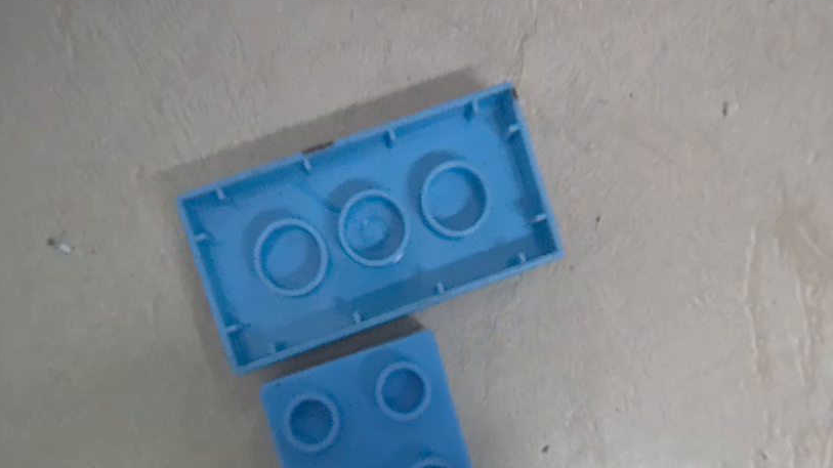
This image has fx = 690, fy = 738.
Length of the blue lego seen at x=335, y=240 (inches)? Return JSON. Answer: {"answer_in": 2.5}
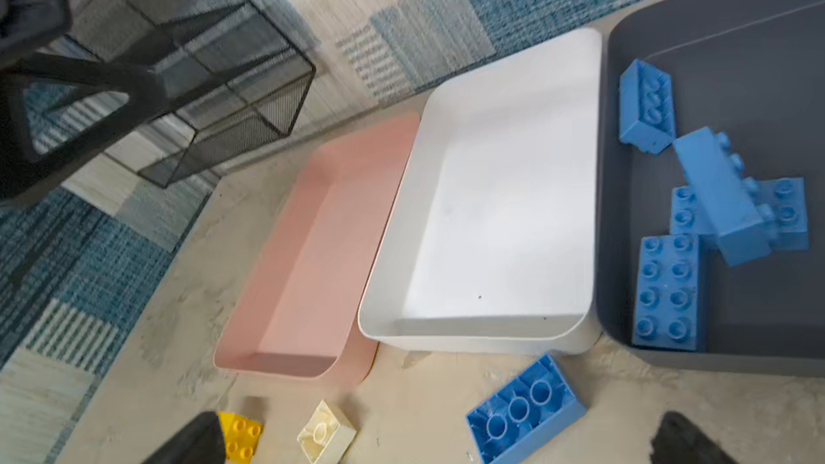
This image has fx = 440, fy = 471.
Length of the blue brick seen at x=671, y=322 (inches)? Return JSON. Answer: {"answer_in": 2.4}
